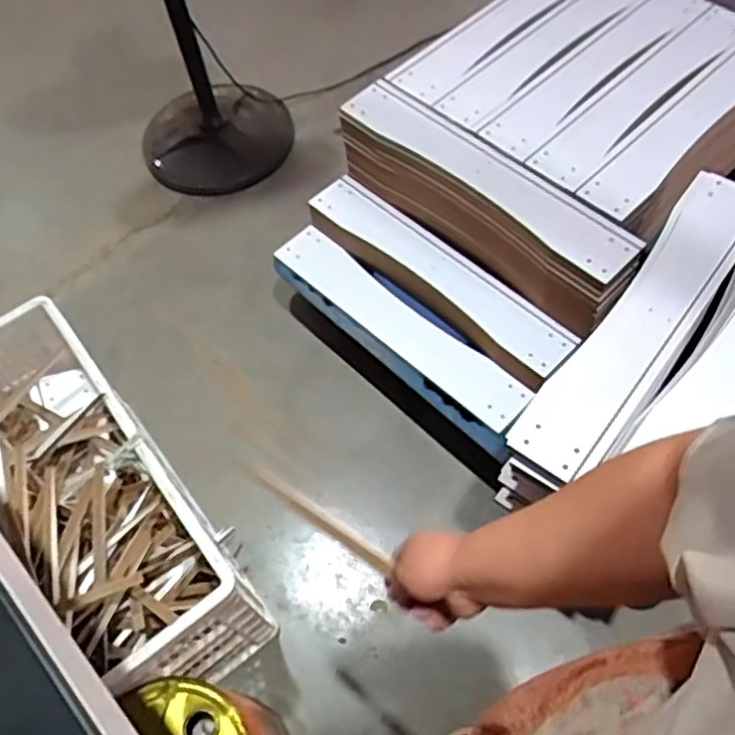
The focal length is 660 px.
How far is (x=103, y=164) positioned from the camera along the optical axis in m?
1.785

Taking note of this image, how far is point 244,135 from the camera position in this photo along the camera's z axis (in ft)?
5.710

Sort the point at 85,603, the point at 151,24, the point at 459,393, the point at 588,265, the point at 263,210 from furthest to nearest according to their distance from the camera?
the point at 151,24, the point at 263,210, the point at 459,393, the point at 588,265, the point at 85,603

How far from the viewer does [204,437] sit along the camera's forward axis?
144.2 cm

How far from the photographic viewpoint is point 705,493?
12.66 inches

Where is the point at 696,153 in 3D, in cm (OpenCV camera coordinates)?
(75.0, -48.6, 151.7)

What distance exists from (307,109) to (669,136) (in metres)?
0.885

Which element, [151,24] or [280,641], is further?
[151,24]

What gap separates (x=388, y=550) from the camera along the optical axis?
1.338m

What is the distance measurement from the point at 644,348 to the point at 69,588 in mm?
947

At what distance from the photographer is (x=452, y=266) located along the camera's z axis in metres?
1.317

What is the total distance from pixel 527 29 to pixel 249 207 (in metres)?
0.783

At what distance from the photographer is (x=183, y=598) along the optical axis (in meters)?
1.111

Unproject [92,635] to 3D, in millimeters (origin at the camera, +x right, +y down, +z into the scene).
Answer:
(-416, 406, 992)

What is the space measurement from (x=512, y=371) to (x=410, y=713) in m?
0.653

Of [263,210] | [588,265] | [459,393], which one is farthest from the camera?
[263,210]

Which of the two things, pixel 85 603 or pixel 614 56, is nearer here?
pixel 85 603

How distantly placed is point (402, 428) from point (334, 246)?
422 millimetres

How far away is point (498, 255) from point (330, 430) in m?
0.538

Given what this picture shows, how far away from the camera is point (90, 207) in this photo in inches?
69.73

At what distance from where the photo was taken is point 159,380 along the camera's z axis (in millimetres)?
1455

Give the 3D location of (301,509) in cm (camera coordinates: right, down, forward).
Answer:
(-7.0, 15.2, 70.1)

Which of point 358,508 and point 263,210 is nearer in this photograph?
point 358,508
